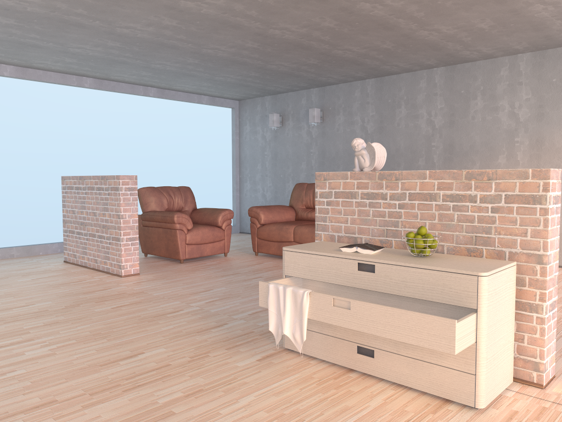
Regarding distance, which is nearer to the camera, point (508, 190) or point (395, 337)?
point (395, 337)

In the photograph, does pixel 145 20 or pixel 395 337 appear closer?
pixel 395 337

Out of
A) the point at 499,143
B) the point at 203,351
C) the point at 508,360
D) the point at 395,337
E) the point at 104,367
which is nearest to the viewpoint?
the point at 395,337

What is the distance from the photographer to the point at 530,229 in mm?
2346

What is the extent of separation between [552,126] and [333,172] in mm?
3708

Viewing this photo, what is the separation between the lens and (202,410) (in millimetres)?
2132

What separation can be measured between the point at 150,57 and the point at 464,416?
5.21 meters

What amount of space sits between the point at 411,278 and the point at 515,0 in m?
2.98

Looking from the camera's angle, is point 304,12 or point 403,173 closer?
point 403,173

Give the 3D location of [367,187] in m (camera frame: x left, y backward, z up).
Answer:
(-0.53, -2.96, 0.14)

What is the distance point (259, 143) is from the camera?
8.74 meters

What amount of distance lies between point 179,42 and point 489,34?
10.5 feet

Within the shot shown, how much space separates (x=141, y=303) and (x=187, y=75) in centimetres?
387

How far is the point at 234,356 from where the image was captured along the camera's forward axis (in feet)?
9.15

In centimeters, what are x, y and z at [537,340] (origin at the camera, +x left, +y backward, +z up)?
(-124, -235, -62)

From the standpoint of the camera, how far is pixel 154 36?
16.3 feet

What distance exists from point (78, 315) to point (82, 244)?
85.9 inches

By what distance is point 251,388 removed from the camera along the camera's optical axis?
2356 millimetres

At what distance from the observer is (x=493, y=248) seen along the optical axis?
8.11 feet

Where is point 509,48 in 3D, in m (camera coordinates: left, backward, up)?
(-2.57, -5.48, 1.83)

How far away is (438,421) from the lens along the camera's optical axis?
2.03 meters

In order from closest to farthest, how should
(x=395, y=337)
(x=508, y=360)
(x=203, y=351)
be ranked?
(x=395, y=337) < (x=508, y=360) < (x=203, y=351)

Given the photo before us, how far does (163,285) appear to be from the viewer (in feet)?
15.3
